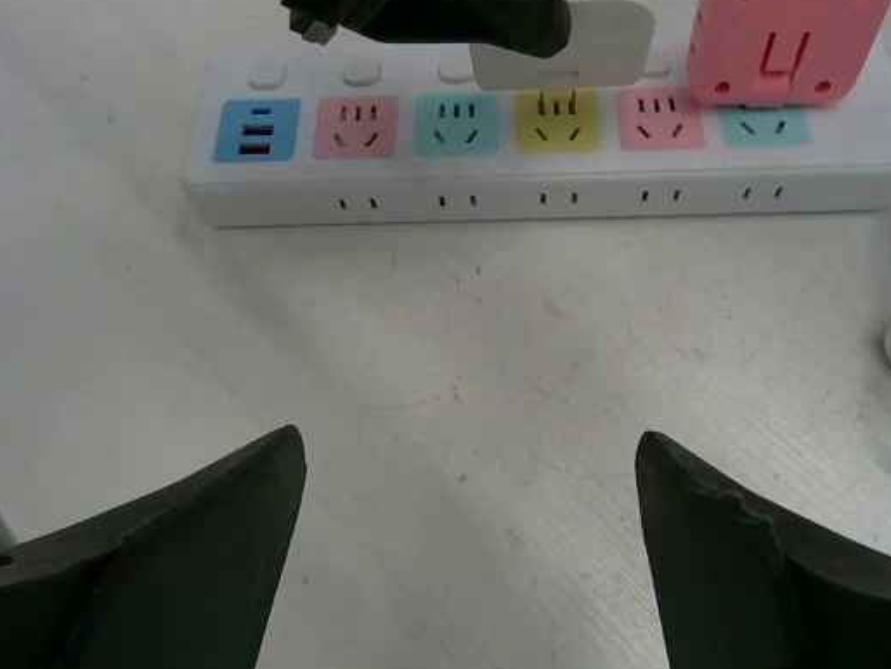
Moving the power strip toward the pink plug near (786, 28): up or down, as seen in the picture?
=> Up
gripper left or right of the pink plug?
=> Left
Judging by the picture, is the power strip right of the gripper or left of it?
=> Left
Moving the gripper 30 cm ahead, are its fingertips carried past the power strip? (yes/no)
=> Yes
